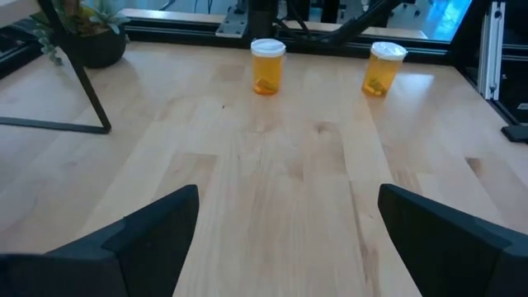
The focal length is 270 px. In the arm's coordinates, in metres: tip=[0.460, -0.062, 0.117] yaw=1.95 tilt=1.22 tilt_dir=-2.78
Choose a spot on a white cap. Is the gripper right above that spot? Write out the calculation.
White cap: pixel (268, 48)
Going straight down, the gripper lands: below the picture
Error right in the picture ≈ -0.006 m
Error up in the picture ≈ 0.282 m
Picture right, in the arm's axes = (cos(yaw), sin(yaw)) = (cos(1.95), sin(1.95)) = (-0.370, 0.929)
Picture up, in the arm's axes = (-sin(yaw), cos(yaw)) = (-0.929, -0.370)
Move = error right × picture right + error up × picture up = -0.006 × (-0.370, 0.929) + 0.282 × (-0.929, -0.370) = (-0.260, -0.110) m
New position = tip + move = (0.460, -0.062) + (-0.260, -0.110) = (0.200, -0.172) m
Distance to move = √((-0.260)² + (-0.110)²) = 0.282 m
Lined up (within 0.02 m)? 0.282 ≥ 0.02, so no
